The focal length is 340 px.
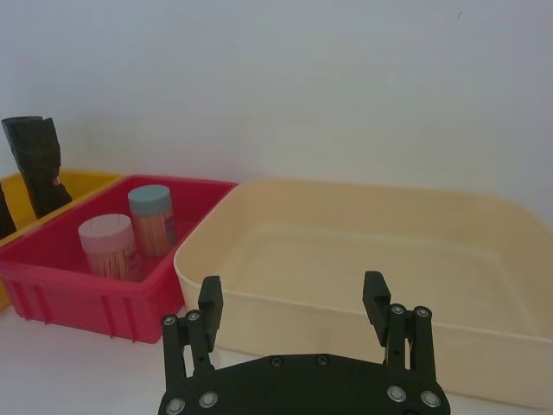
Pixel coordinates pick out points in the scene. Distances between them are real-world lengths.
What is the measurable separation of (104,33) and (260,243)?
363 millimetres

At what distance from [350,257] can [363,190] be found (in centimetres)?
8.8

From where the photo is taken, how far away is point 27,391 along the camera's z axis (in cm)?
27.8

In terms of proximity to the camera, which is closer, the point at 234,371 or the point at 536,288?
the point at 234,371

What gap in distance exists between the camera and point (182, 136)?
0.51 meters

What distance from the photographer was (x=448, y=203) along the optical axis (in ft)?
1.35

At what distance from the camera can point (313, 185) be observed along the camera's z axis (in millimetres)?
449

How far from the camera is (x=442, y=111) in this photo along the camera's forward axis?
0.39 metres

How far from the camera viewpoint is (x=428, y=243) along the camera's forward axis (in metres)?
0.41

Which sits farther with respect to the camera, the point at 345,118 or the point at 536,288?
the point at 345,118

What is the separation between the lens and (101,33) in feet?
1.54

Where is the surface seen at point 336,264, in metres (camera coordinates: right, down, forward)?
(0.069, 0.067, 0.402)

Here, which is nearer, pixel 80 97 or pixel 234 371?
pixel 234 371

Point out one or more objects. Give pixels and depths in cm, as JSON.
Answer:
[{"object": "garbage bag", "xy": [34, 161], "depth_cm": 40.7}]

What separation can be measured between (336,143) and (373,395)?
0.37 metres

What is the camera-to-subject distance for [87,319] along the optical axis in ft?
1.06

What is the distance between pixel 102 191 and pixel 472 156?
47.0cm

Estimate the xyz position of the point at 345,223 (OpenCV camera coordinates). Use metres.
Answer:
(0.088, 0.021, 0.449)
